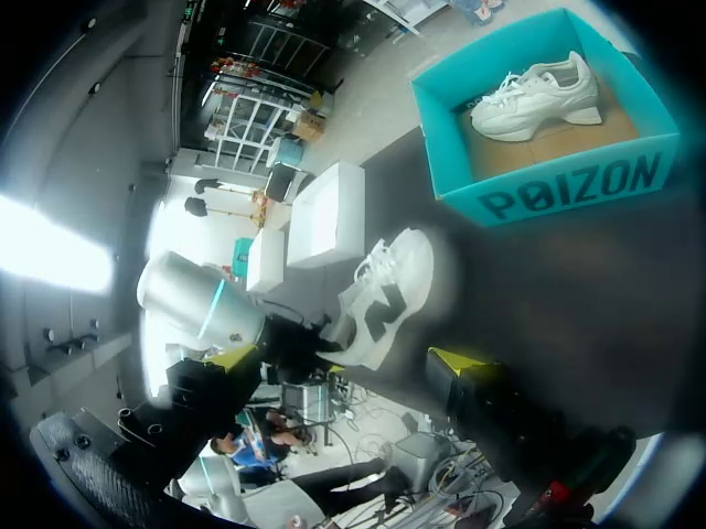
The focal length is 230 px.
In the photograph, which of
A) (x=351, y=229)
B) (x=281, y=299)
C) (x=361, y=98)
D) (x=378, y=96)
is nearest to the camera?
(x=351, y=229)

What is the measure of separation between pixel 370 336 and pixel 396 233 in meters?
0.29

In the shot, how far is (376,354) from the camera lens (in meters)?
0.40

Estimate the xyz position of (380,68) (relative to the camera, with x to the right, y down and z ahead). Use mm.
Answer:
(400, -2297, 1969)

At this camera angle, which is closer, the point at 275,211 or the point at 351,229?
the point at 351,229

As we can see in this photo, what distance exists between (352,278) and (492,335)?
450 millimetres

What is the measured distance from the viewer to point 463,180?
0.35 m

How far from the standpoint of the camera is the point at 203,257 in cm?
388.4

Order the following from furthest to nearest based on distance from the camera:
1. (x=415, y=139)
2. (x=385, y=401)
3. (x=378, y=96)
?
(x=378, y=96)
(x=385, y=401)
(x=415, y=139)

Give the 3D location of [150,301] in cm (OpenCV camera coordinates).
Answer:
(-27.0, 4.9, 23.6)

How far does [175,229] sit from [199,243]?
0.60 meters

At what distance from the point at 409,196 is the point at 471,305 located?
0.30 metres

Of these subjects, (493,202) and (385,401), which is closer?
(493,202)

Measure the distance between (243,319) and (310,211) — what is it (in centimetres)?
77.4

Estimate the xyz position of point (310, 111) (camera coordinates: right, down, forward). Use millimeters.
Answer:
(-517, -2263, 2853)

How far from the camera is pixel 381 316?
38.9cm

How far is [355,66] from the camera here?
8.036 ft

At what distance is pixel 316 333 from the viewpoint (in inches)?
15.54

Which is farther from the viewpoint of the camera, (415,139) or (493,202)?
(415,139)

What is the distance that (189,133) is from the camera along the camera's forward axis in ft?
12.09

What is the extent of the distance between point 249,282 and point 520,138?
1495 mm

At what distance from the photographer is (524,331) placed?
0.939 feet

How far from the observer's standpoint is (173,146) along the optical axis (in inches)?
137.61
